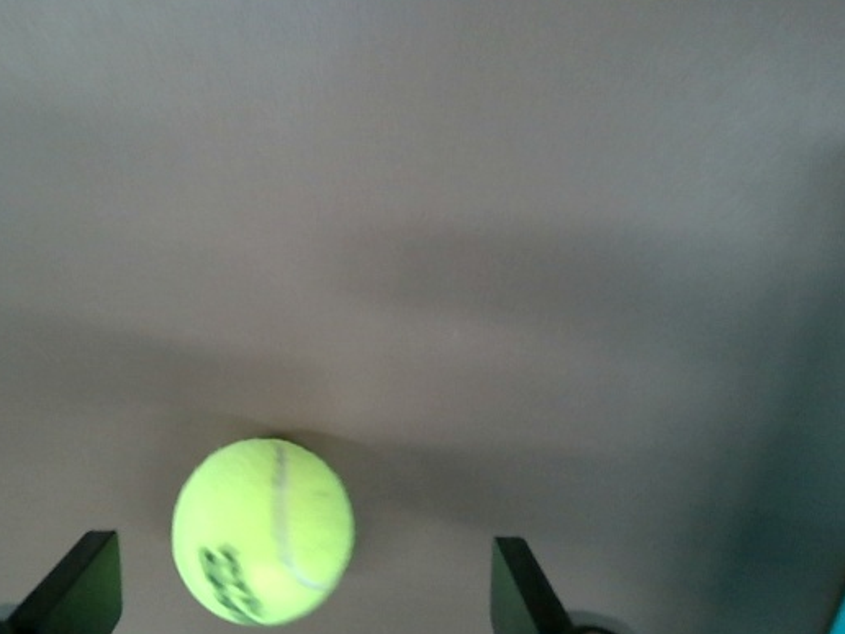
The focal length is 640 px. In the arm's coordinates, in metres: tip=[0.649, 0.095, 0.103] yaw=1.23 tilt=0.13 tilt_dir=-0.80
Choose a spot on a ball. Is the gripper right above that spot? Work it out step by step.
Ball: at (264, 531)
Going straight down, the gripper lands at: (338, 407)
Gap right in the image ≈ -0.021 m
Gap up in the image ≈ -0.022 m
Image right, in the arm's axes = (cos(yaw), sin(yaw)) = (cos(1.23), sin(1.23)) = (0.334, 0.942)
Image up, in the arm's axes = (-sin(yaw), cos(yaw)) = (-0.942, 0.334)
Move = gap right × image right + gap up × image up = -0.021 × (0.334, 0.942) + (-0.022) × (-0.942, 0.334) = (0.014, -0.027) m
New position = tip + move = (0.649, 0.095) + (0.014, -0.027) = (0.663, 0.068) m
Distance to move = √(0.014² + (-0.027)²) = 0.030 m
Lined up (within 0.02 m)? 0.030 ≥ 0.02, so no
